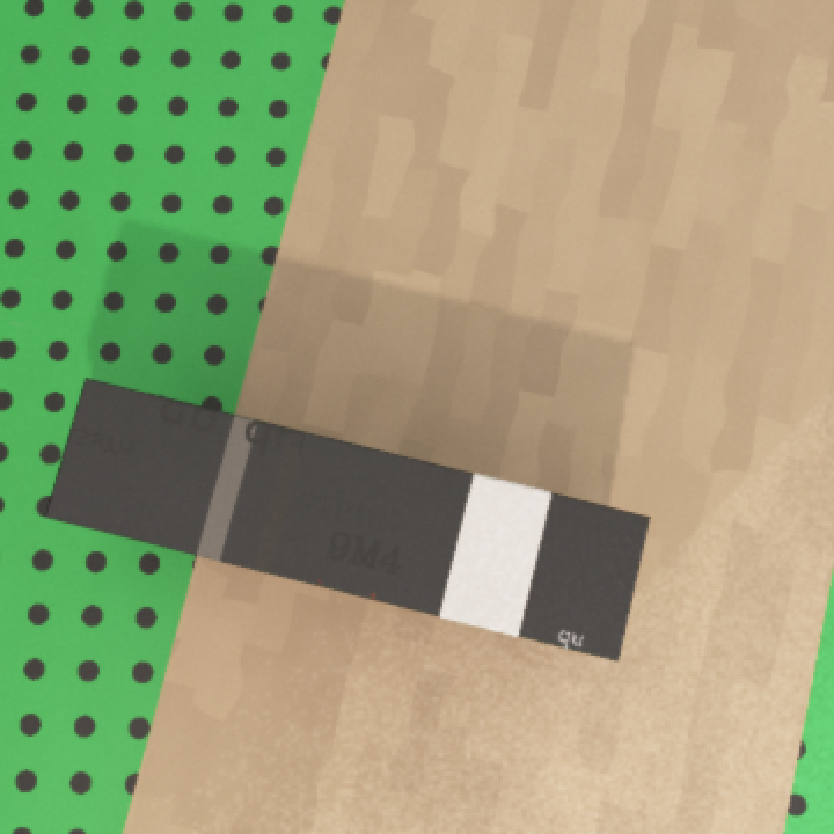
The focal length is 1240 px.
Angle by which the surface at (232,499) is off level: 0 degrees
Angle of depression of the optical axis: 81 degrees
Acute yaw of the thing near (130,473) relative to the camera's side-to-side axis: 14 degrees
